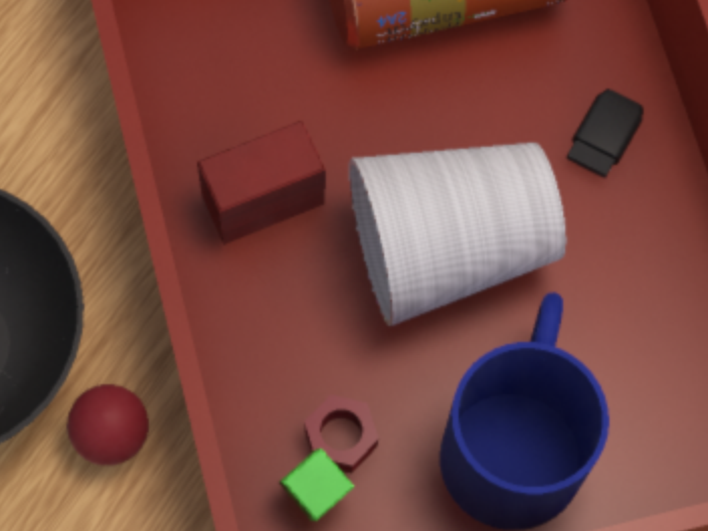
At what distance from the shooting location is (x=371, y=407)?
0.887m

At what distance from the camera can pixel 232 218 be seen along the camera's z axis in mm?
885

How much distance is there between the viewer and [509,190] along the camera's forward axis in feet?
2.784

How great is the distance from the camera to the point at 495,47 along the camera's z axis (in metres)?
0.957

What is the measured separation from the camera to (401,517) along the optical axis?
868 millimetres

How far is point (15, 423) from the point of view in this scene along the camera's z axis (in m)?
0.853

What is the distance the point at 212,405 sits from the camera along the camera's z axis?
0.885 meters

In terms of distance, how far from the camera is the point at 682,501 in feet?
2.870
